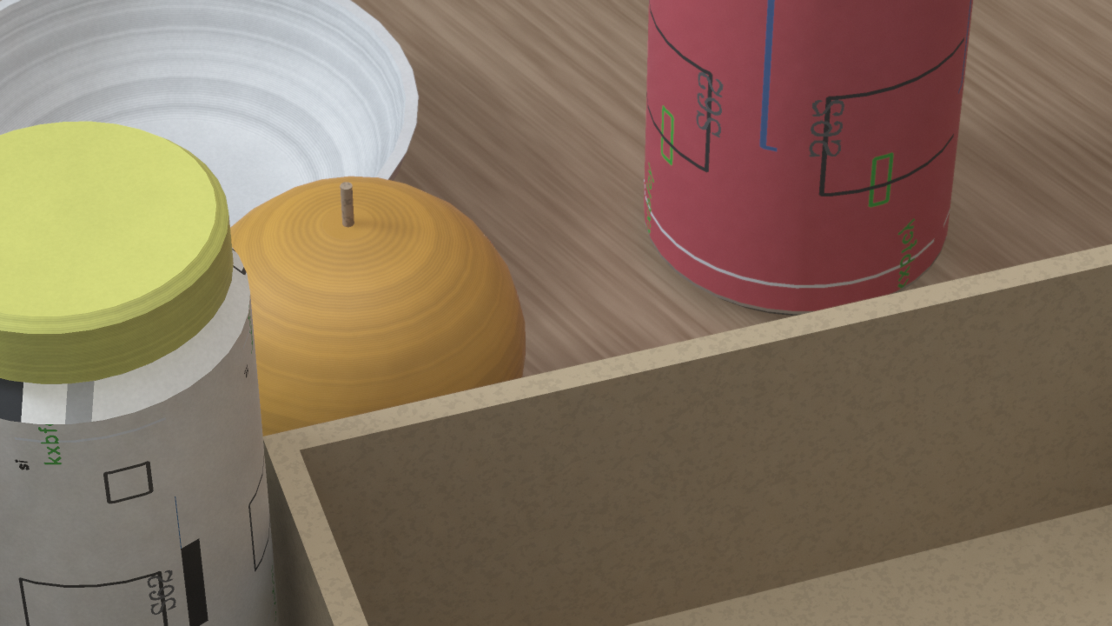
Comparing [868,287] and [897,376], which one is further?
[868,287]

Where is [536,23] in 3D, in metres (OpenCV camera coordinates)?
(-0.005, -0.077, 0.811)

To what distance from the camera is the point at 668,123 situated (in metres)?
0.70

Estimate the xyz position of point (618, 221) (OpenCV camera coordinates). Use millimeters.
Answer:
(15, -22, 749)

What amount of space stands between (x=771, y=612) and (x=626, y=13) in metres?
0.22

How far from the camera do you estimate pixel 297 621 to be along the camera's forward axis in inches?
23.28

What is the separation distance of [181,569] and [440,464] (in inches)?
2.89

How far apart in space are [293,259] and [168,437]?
0.402ft

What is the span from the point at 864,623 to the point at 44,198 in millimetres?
214

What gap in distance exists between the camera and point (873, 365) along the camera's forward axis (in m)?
0.62

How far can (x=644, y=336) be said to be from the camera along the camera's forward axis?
28.25 inches

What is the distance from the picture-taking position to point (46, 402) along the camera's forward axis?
0.51 m

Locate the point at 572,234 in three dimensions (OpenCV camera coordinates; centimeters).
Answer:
(0.4, -1.9, 74.6)

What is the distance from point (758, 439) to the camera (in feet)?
2.04

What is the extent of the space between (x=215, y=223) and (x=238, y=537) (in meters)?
0.06

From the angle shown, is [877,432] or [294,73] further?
[294,73]

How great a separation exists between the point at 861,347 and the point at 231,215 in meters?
0.20

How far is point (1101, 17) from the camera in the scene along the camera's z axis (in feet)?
2.67

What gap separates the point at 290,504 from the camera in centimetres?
57.0

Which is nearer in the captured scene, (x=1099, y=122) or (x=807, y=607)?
(x=807, y=607)

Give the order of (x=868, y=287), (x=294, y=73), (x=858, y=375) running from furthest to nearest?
(x=294, y=73), (x=868, y=287), (x=858, y=375)

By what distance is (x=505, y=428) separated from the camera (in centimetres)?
59.5

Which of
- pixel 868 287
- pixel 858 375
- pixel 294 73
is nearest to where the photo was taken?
pixel 858 375
